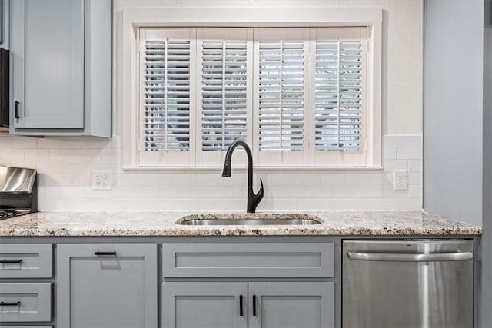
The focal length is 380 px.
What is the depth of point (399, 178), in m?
2.383
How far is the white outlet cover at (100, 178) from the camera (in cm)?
238.3
